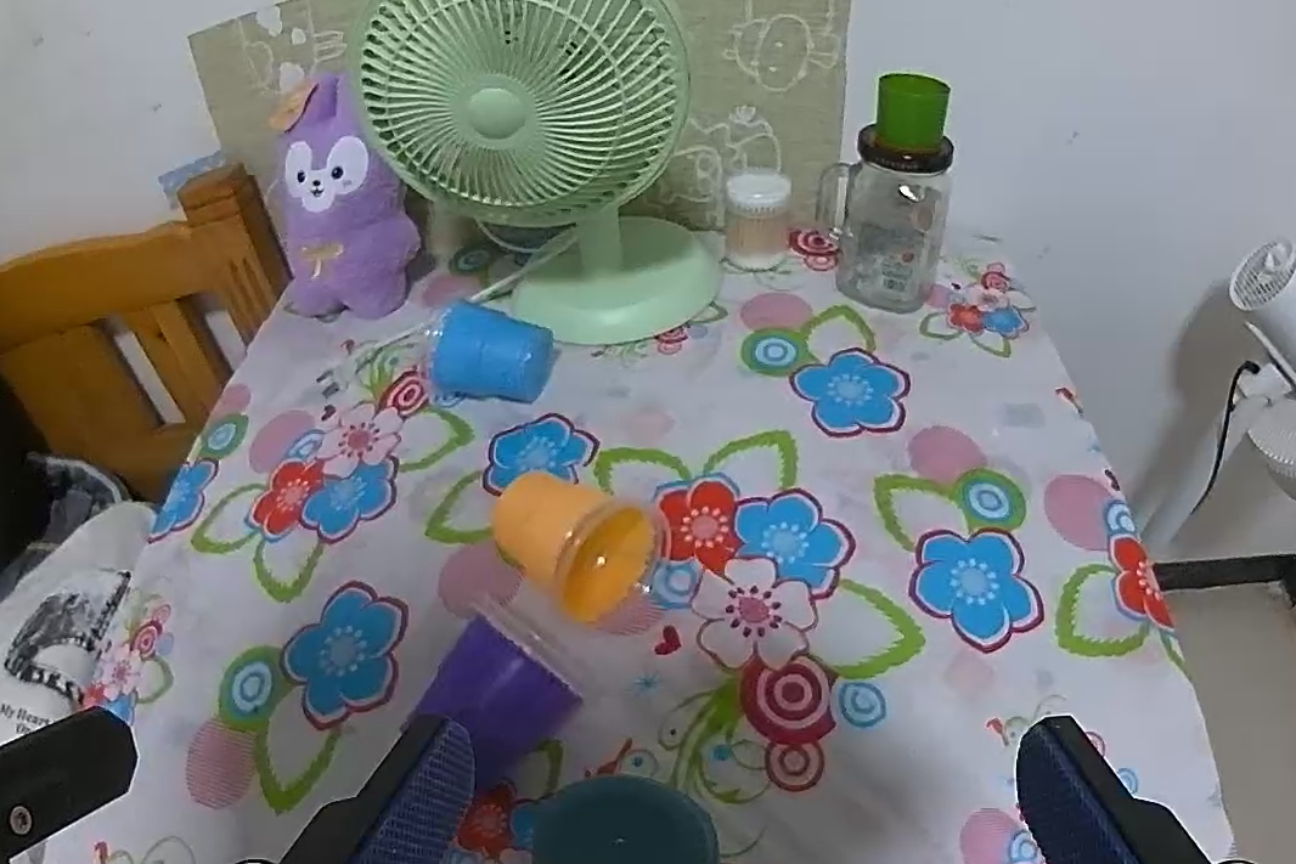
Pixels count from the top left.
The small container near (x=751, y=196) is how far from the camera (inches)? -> I'd estimate 22.8 inches.
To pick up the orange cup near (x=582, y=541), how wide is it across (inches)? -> Looks like 2.4 inches.
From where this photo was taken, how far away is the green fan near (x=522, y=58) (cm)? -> Depth: 34.7 centimetres.
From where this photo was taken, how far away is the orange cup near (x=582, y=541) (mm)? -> 382 millimetres.
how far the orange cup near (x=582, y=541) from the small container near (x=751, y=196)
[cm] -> Estimated: 35.4 centimetres.
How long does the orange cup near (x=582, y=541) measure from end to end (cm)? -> Around 9.0 centimetres long.
